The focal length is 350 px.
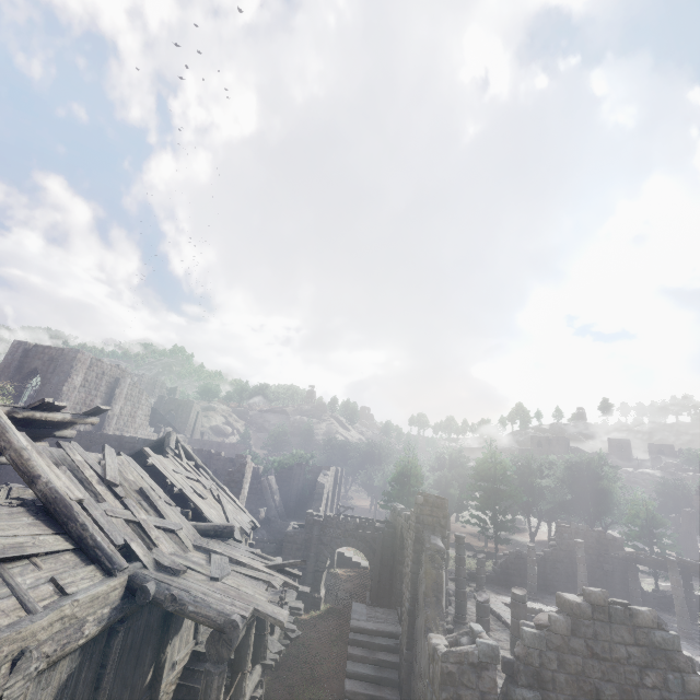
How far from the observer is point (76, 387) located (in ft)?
90.0

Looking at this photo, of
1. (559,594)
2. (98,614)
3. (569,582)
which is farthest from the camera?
(569,582)

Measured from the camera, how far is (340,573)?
27438 mm

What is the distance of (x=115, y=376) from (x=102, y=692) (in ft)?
99.9

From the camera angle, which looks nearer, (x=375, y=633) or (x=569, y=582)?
(x=375, y=633)

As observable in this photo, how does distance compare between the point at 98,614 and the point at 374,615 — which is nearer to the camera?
the point at 98,614

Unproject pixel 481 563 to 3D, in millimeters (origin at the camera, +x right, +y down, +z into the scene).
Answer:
(9126, 14806, 24234)

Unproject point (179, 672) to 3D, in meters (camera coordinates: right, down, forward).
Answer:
(-4.82, 9.12, 9.91)

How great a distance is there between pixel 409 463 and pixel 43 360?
32613 mm

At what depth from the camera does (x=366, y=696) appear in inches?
502

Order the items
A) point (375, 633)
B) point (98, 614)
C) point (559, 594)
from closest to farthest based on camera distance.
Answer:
1. point (98, 614)
2. point (559, 594)
3. point (375, 633)

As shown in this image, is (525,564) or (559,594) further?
(525,564)

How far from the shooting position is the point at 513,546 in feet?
163

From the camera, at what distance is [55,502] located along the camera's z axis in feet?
23.8

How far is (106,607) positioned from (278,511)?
3151cm

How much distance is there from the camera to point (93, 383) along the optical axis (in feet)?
96.4

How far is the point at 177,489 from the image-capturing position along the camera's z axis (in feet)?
40.5

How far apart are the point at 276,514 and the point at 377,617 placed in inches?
794

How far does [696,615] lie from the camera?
2320 cm

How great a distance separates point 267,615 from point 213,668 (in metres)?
1.24

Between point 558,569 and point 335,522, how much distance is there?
712 inches

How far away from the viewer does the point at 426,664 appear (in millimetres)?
10953

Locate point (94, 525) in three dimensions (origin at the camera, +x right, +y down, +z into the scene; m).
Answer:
(-5.36, 3.68, 7.34)
